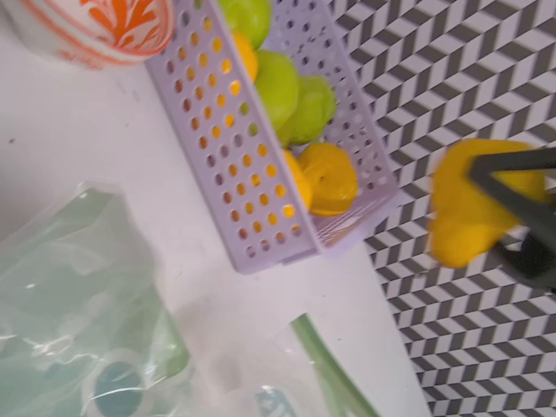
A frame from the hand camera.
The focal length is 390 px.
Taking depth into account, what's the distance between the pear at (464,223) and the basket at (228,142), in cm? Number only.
16.9

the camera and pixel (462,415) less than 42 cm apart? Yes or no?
No

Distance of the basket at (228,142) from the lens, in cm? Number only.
28.4

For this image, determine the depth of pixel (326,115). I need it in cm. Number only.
43.0

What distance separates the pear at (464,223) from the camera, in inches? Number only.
11.5

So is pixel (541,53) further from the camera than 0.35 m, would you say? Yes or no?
Yes

